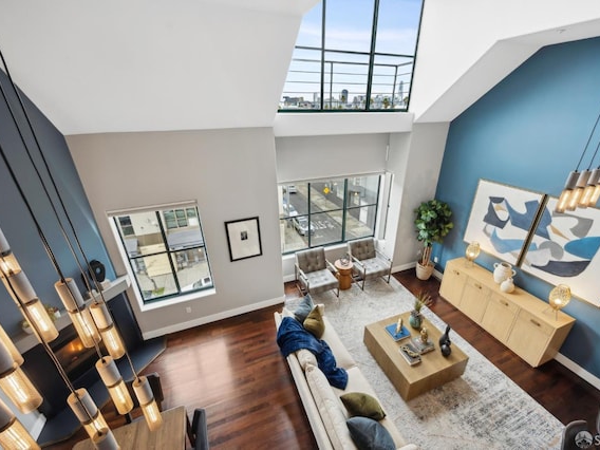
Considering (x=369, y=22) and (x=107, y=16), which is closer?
(x=107, y=16)

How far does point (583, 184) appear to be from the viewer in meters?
2.40

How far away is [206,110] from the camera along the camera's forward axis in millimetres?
3500

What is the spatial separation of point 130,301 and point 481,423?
518 centimetres

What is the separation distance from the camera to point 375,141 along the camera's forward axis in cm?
555

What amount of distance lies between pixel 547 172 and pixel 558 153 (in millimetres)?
281

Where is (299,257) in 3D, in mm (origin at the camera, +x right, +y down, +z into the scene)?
(-1, 656, 5624)

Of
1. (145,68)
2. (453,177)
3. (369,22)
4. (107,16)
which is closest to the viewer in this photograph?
(107,16)

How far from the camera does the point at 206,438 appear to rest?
2559mm

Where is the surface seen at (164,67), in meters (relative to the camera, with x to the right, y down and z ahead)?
(-1.36, -1.58, 2.81)

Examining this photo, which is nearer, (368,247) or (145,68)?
(145,68)

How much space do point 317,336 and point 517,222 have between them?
3655 mm

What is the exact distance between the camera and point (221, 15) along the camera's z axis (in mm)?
2435

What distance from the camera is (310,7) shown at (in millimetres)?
2443

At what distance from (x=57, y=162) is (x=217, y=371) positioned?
11.3 ft

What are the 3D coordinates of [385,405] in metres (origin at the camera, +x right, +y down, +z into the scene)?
(1.12, 2.35, 3.56)

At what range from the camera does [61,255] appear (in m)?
3.40

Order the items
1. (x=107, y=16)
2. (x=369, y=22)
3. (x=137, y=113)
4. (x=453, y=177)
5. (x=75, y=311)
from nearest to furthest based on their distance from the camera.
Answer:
1. (x=75, y=311)
2. (x=107, y=16)
3. (x=137, y=113)
4. (x=369, y=22)
5. (x=453, y=177)

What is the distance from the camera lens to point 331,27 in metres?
4.16

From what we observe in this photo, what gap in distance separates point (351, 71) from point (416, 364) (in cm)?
460

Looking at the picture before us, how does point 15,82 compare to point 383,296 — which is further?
point 383,296

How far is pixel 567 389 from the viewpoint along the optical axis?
3676mm

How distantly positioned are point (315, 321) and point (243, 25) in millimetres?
3620
